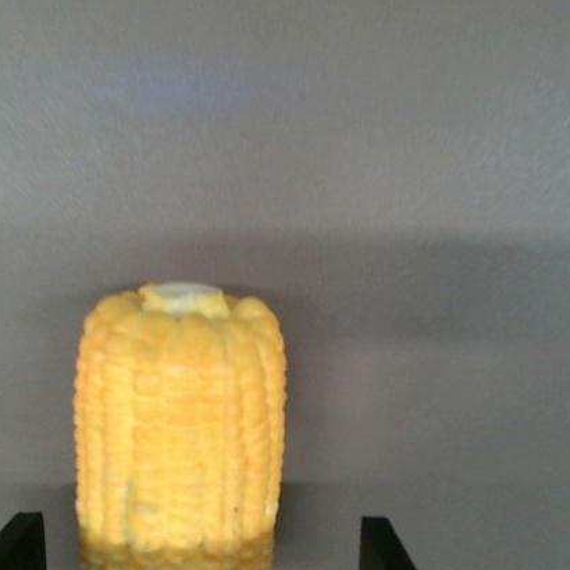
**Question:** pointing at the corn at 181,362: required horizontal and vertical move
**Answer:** Left: 0.2 cm; up: 5.9 cm.

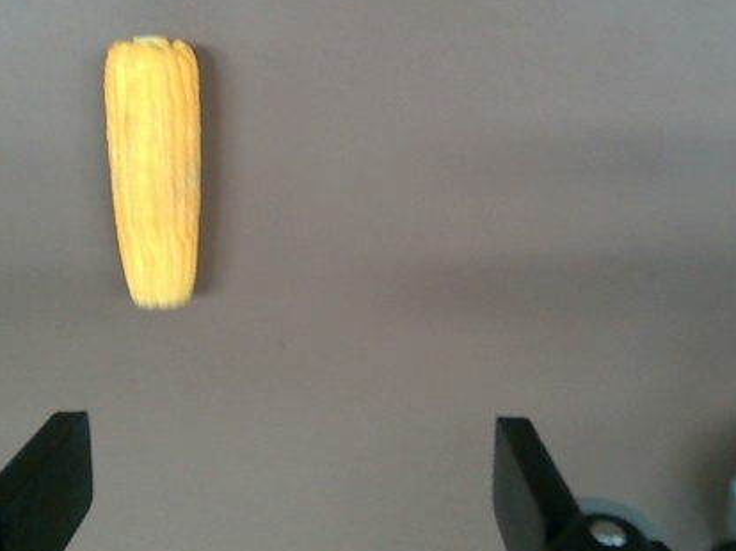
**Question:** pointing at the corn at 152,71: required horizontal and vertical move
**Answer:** Left: 9.0 cm; up: 9.4 cm.

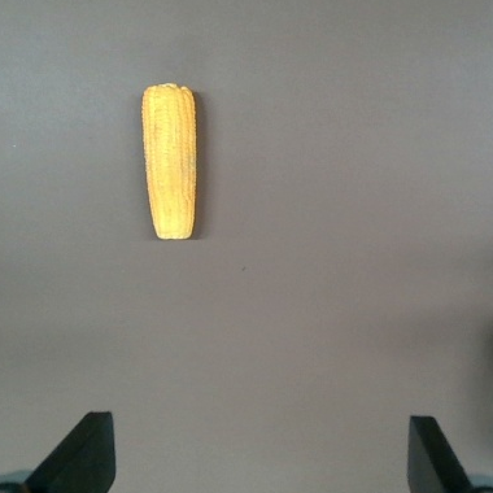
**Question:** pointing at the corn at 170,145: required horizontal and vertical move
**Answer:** Left: 11.2 cm; up: 11.8 cm.

